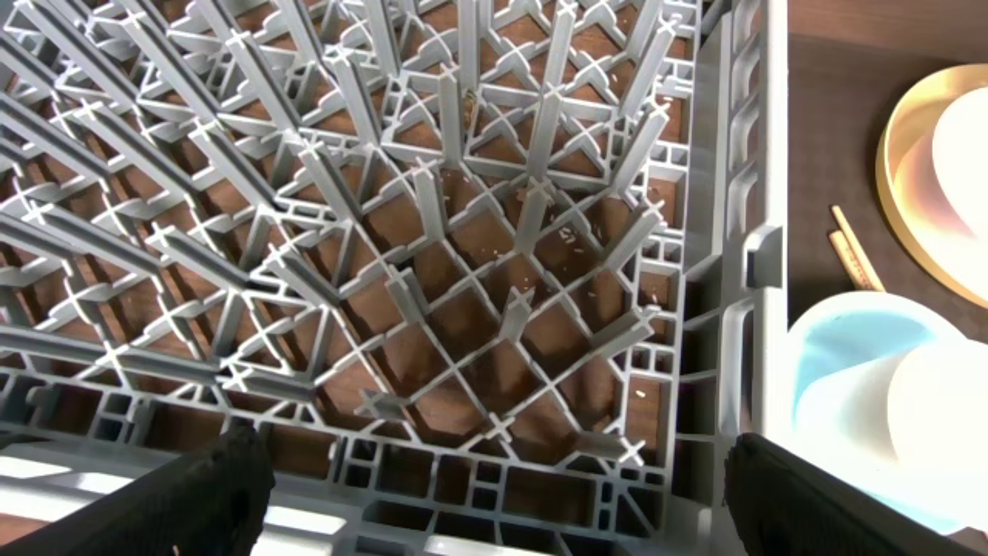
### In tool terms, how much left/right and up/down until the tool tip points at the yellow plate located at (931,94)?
30 cm to the right; 4 cm up

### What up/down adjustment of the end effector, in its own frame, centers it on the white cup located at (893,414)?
7 cm down

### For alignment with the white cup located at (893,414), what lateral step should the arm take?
16 cm to the right

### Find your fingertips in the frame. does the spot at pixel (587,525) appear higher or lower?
lower

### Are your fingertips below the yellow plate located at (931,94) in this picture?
yes

